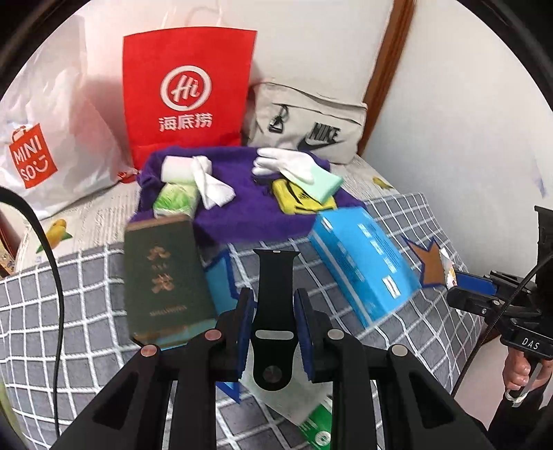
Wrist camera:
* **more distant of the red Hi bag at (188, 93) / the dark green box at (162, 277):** red Hi bag
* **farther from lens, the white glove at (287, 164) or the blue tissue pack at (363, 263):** white glove
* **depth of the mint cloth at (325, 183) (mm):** 348
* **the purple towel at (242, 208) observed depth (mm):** 314
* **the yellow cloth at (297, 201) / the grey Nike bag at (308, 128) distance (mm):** 206
